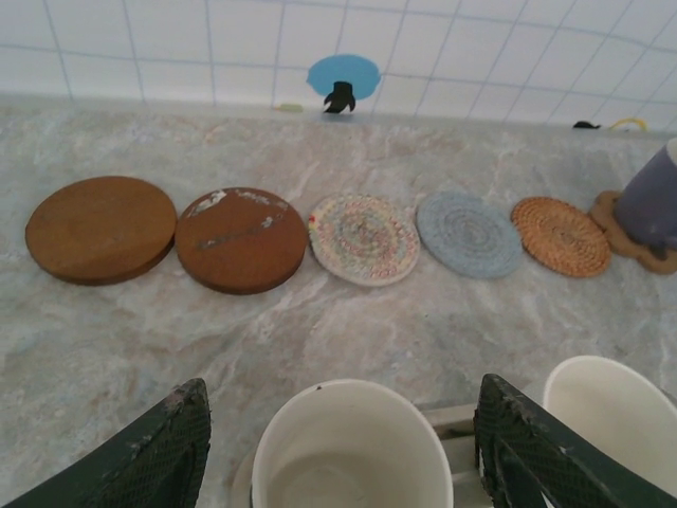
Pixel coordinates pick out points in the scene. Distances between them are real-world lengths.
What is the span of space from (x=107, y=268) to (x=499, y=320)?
0.321m

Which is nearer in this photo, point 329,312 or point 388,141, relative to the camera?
point 329,312

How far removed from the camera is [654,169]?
0.414m

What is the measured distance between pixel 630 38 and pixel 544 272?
1.190 ft

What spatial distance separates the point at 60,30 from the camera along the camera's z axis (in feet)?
1.340

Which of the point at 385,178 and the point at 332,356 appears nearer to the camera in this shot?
the point at 332,356

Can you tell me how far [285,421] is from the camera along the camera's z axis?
0.611 ft

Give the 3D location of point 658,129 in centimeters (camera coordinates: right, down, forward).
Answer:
(51.9, -20.4, 66.2)

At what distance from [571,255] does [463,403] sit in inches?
8.37

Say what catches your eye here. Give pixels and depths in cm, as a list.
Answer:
- cup [351, 450]: 24.2 cm

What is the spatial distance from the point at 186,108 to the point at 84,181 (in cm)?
16.7

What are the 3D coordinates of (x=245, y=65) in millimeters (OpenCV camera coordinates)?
(-104, -217, 469)

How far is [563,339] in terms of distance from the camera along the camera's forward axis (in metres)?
0.358

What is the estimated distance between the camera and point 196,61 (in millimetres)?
456

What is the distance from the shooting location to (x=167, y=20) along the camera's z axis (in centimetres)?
41.8

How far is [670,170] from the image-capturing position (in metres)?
0.396

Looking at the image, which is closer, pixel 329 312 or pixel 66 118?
pixel 329 312

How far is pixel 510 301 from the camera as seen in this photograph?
1.225 ft
